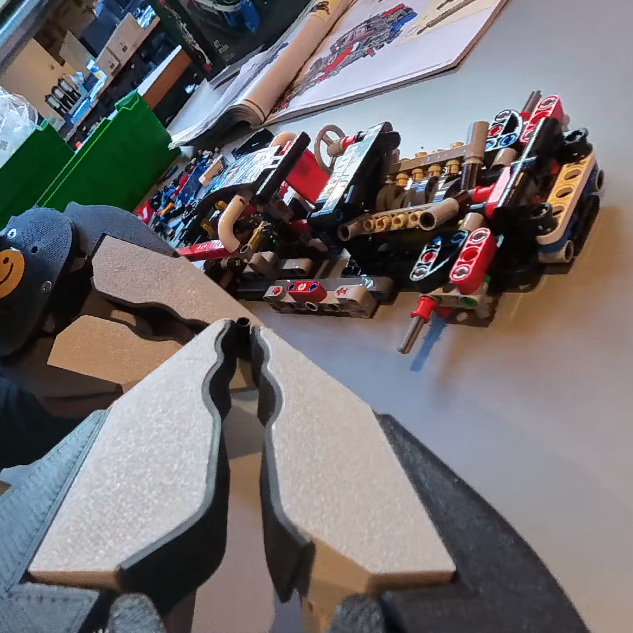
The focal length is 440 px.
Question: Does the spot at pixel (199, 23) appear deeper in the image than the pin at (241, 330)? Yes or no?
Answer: Yes

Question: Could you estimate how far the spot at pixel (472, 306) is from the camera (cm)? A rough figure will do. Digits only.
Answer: 17

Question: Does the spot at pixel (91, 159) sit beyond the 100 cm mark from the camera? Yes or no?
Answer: No

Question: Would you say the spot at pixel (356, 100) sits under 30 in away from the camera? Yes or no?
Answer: Yes

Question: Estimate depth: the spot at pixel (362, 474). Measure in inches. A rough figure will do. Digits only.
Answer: 3

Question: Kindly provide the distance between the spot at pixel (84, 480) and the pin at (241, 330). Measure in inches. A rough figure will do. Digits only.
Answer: 3

